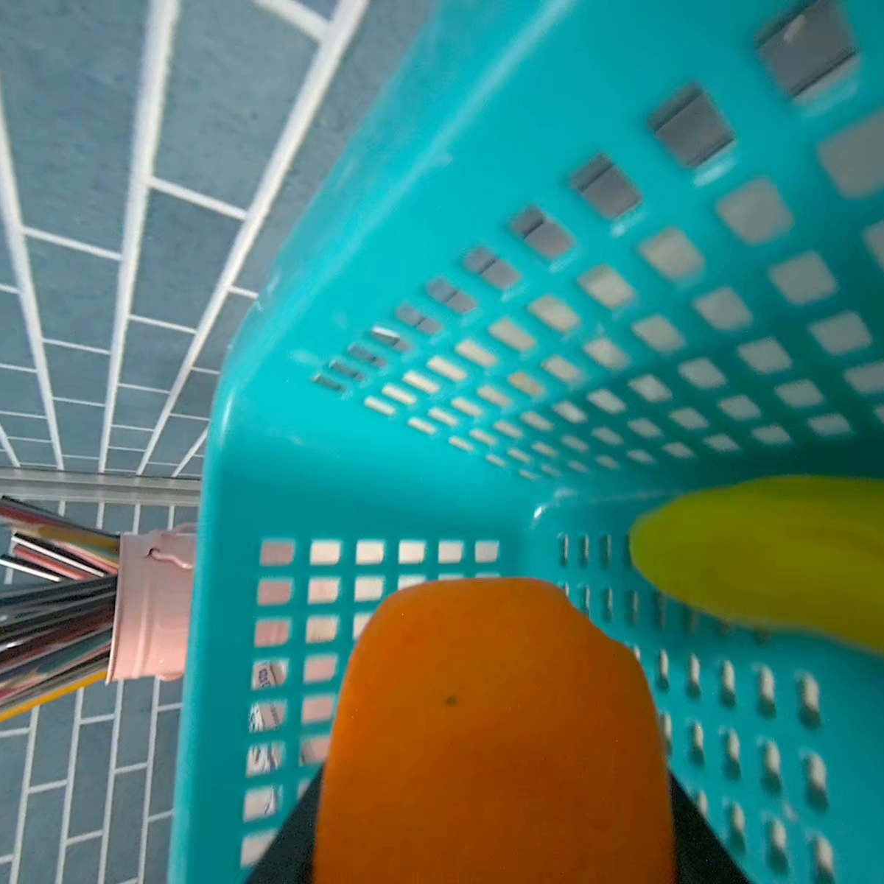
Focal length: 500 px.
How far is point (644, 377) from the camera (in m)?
0.10
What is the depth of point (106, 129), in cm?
17.1
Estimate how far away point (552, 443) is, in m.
0.14
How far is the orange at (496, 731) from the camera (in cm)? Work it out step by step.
Actual span ~ 4.6 cm
Edge pixels: (332, 731), (657, 731)
Apparent span = 657 - 332 = 325 px
Distance from the camera = focal length * actual span / apparent span = 500 * 4.6 / 325 = 7.1 cm
